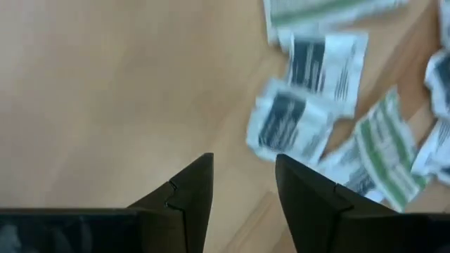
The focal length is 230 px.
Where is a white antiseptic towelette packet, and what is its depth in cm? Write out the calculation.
Position in the image: (438, 67)
Opposite edges: (437, 53), (437, 116)
Span in the image = 116 - 53 = 63 px
Real span: about 4.2 cm
Distance from the camera = focal length * real span / span in the image = 230 * 4.2 / 63 = 15.3 cm
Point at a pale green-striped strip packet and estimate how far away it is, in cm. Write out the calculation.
Position in the image: (384, 137)
Opposite edges: (362, 162), (414, 143)
Span in the image = sqrt((414 - 362)^2 + (162 - 143)^2) = 55 px
Real span: about 4.0 cm
Distance from the camera = focal length * real span / span in the image = 230 * 4.0 / 55 = 16.7 cm
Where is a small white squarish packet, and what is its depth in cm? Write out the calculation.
Position in the image: (291, 121)
Opposite edges: (272, 160), (304, 96)
Span in the image = sqrt((304 - 272)^2 + (160 - 96)^2) = 72 px
Real span: about 4.6 cm
Distance from the camera = focal length * real span / span in the image = 230 * 4.6 / 72 = 14.7 cm
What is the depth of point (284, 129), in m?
0.148
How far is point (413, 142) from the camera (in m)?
0.158
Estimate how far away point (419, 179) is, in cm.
16.5
